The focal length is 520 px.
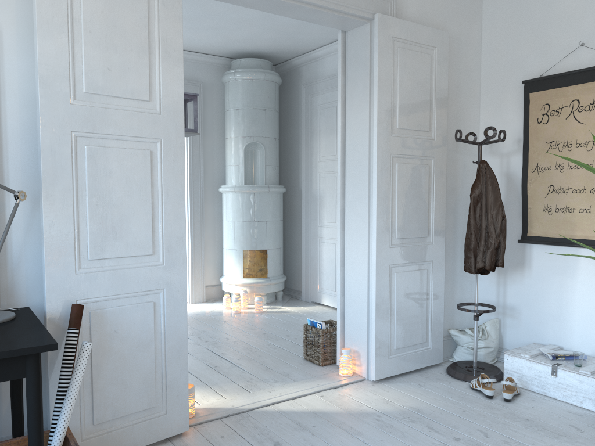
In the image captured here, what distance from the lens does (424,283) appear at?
356 cm

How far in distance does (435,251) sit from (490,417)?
1177 mm

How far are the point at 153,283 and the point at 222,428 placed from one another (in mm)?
877

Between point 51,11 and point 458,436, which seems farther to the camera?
point 458,436

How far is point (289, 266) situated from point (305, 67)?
2373 millimetres

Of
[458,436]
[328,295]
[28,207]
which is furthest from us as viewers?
[328,295]

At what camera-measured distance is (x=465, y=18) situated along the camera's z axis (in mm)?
3776

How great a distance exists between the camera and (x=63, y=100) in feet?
6.99

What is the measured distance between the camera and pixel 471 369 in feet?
11.6

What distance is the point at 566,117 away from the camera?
3351mm

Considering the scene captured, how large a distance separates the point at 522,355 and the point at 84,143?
2817 mm

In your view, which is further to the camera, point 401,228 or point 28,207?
point 401,228

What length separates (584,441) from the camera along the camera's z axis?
2552mm

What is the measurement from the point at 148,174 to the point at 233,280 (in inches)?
134

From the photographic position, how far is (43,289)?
2.14 metres

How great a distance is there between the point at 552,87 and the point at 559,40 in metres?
0.31

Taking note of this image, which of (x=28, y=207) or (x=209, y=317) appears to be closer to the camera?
(x=28, y=207)

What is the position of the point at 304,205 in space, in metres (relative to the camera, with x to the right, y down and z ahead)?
(0.08, -0.31, 5.94)

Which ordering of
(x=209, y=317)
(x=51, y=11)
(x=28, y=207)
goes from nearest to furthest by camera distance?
(x=51, y=11)
(x=28, y=207)
(x=209, y=317)

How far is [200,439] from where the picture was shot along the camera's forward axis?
2581 mm

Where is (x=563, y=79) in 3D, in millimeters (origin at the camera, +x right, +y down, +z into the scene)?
(1734, -994, 3354)

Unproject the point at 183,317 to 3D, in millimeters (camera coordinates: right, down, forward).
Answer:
(-568, 425, 2578)

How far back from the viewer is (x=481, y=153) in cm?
342
